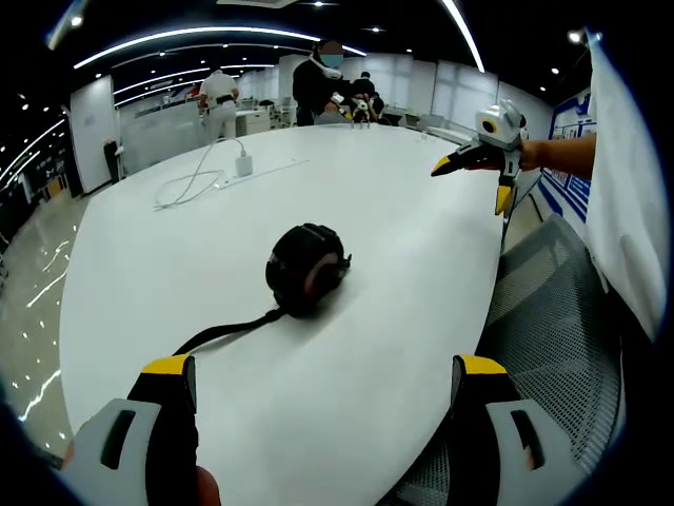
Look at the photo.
Input: Are the camera and the spot at pixel (378, 133) separated by more than 570 mm? (yes/no)
Output: Yes
Input: Work out how far the spot at pixel (429, 149) is from the camera's viewpoint.
Output: Around 1035 mm.
Input: Tell me the distance from the camera to the spot at pixel (341, 196).
Output: Somewhere near 466 mm.
Input: Can you tell how far the spot at pixel (444, 153) is from the camera?
Output: That's 1022 mm.
Input: Between the spot at pixel (381, 160) and the spot at pixel (295, 230), which is at greater depth?
Output: The spot at pixel (381, 160) is farther.
Input: distance camera the spot at pixel (214, 289)
Output: Around 256 mm.
